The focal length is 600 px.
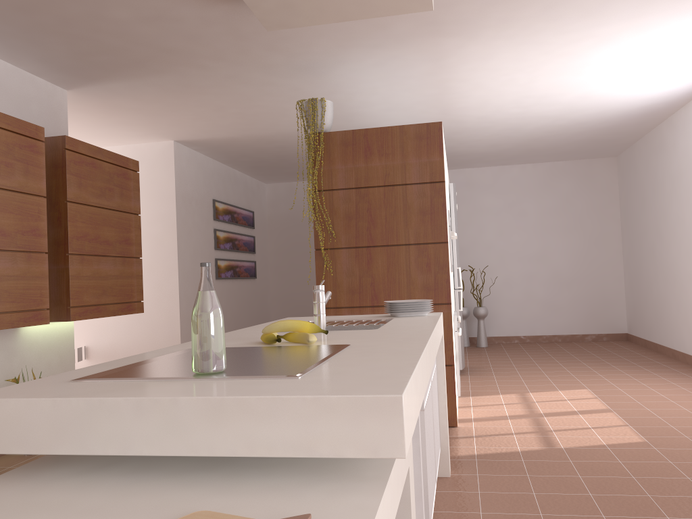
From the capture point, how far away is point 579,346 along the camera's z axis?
7.70 m

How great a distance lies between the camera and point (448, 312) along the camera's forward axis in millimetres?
3907

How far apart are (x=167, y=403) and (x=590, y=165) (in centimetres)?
824

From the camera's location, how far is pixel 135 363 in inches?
57.7

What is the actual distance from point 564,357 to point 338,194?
3.99 metres

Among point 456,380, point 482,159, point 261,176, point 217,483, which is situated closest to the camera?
point 217,483

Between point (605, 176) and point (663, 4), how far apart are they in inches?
198

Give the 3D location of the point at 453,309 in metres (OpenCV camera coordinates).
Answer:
(0.81, 0.38, 4.51)

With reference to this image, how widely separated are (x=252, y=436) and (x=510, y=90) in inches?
181

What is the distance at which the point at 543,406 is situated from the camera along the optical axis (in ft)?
14.3

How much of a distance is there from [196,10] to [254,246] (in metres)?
5.27

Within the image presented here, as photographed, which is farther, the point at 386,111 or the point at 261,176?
the point at 261,176

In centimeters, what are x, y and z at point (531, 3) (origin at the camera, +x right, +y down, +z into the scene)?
(105, -145, 339)

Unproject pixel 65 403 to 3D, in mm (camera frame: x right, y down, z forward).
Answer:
(-493, 253, 1055)

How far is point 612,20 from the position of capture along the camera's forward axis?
3668 mm

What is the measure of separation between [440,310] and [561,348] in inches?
170

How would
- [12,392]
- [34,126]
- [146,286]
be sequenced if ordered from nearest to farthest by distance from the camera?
1. [12,392]
2. [34,126]
3. [146,286]

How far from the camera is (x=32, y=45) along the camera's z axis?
365 cm

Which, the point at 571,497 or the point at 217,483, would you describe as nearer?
the point at 217,483

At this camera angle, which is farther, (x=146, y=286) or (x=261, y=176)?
(x=261, y=176)

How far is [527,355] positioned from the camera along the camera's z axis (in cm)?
711

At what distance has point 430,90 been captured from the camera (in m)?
4.90

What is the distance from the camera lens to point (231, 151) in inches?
268
